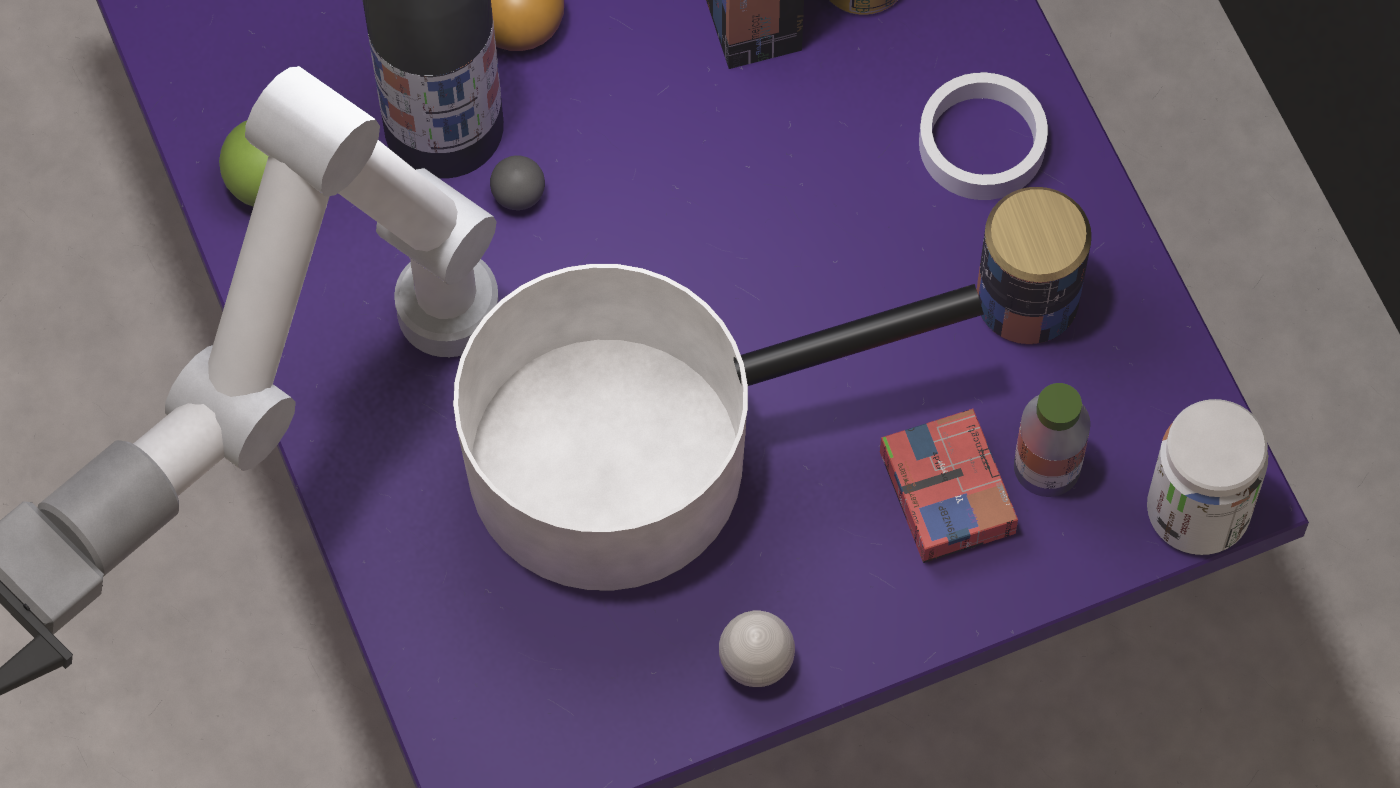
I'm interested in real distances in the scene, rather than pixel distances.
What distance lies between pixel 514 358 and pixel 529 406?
0.04 metres

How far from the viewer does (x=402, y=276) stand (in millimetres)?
2764

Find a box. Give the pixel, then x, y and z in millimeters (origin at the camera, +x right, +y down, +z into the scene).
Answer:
(948,485), at (173, 64, 2704)

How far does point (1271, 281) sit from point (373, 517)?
1.06m

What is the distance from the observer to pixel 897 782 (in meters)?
3.28

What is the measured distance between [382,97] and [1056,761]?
0.91 metres

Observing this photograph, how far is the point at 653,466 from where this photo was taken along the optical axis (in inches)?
107.69

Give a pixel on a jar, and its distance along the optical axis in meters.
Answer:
(1208,477), 2.608 meters

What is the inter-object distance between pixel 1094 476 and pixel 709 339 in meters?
0.29

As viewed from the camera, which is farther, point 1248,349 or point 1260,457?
point 1248,349

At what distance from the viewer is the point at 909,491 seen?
270.2cm

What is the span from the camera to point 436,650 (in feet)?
8.80

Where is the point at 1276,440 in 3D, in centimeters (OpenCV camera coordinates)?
(50.5, 4.1, 340.5)

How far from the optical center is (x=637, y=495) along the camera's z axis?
8.945ft

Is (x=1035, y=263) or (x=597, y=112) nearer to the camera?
(x=1035, y=263)

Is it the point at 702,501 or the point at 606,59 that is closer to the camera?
the point at 702,501

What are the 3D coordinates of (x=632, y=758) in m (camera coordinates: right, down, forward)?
(-0.046, 0.249, 2.651)

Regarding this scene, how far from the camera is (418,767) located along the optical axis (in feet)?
8.69

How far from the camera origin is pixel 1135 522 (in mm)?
2721
